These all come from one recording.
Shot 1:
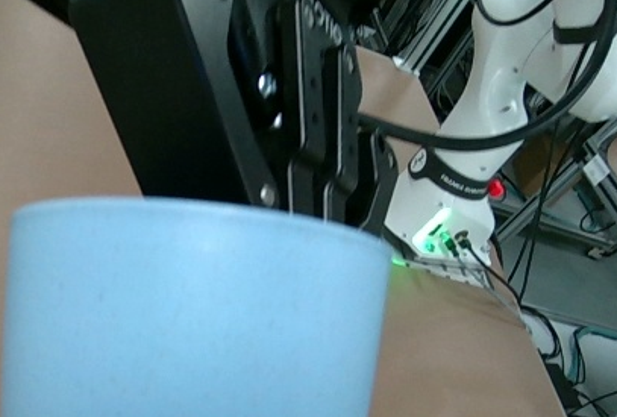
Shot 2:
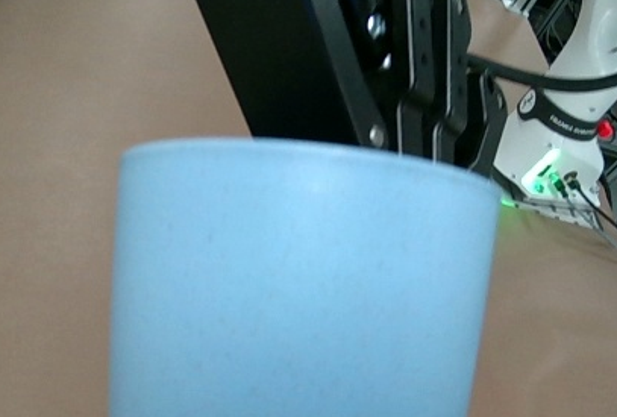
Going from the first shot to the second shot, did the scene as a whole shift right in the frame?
yes
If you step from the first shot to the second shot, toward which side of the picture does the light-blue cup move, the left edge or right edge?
right edge
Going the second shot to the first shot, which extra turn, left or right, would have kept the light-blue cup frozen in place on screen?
left
